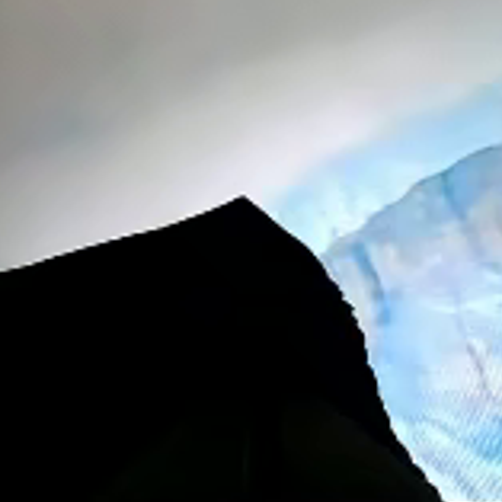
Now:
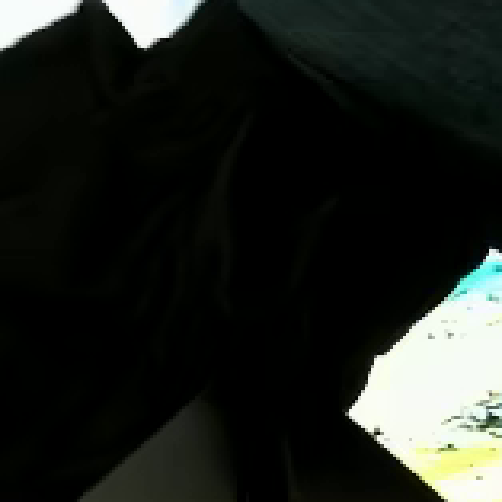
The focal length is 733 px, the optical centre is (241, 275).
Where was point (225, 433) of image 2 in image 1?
on the gripper
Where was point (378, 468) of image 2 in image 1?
on the gripper
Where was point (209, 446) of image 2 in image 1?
on the gripper
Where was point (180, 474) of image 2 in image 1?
on the gripper
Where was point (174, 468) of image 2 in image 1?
on the gripper
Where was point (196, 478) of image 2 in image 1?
on the gripper
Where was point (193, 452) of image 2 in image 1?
on the gripper
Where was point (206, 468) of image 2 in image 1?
on the gripper
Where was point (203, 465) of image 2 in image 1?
on the gripper
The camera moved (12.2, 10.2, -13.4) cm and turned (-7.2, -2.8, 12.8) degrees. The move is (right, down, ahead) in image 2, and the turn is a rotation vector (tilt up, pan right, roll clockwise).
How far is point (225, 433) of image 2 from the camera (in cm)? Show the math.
Same point in image 1: it moves with the camera, so can't triangulate
Estimated depth ≈ 15.2 cm
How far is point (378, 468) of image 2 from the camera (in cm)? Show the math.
Same point in image 1: it moves with the camera, so can't triangulate
Estimated depth ≈ 13.6 cm
